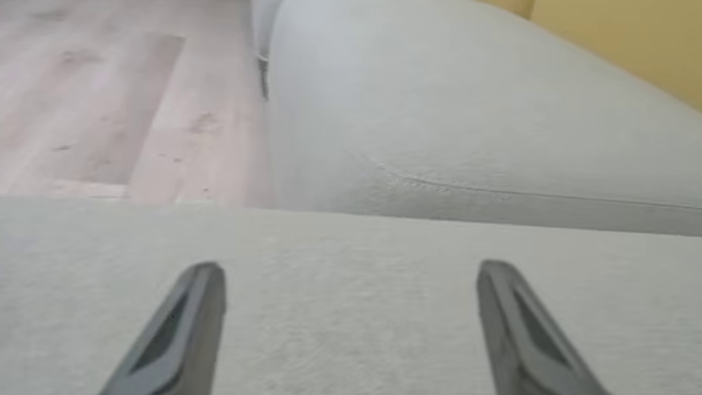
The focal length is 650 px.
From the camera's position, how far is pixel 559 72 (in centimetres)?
86.8

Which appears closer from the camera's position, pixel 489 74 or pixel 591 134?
pixel 591 134

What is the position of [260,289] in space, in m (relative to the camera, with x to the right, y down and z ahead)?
(-0.040, 0.041, 0.283)

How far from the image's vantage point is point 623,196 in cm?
59.7

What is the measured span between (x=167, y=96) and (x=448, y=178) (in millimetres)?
1230

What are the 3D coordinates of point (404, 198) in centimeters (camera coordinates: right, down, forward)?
(4.6, 0.1, 56.0)

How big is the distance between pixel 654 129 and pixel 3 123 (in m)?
1.21

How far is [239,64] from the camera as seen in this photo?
203.5 cm

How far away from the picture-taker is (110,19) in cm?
228.1

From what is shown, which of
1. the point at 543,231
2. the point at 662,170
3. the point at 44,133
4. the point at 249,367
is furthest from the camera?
the point at 44,133

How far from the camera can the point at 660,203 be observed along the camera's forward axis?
1.974 feet

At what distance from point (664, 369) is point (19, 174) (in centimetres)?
113.9

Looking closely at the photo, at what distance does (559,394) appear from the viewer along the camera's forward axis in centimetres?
8.1

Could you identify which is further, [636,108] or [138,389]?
[636,108]

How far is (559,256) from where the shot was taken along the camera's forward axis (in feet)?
1.20

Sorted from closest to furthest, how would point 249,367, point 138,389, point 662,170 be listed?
point 138,389
point 249,367
point 662,170

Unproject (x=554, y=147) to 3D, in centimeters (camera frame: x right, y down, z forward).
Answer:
(19.4, -4.7, 62.6)

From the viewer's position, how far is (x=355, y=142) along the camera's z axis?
61.6cm

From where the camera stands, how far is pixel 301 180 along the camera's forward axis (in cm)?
71.1

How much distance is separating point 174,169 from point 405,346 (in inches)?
42.55

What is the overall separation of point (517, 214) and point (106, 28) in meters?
1.95

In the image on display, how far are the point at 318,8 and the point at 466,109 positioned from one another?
59.1 cm

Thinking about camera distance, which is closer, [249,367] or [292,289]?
[249,367]
